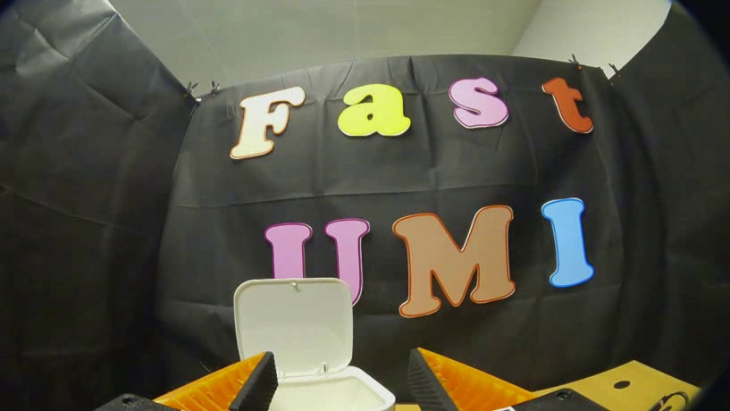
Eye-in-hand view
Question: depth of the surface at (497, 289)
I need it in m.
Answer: 0.654 metres, roughly.

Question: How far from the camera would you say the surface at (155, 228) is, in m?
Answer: Around 0.715 metres.

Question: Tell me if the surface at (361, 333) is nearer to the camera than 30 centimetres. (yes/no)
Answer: No

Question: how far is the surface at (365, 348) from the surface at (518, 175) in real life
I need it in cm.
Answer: Best guess: 67.7 centimetres.

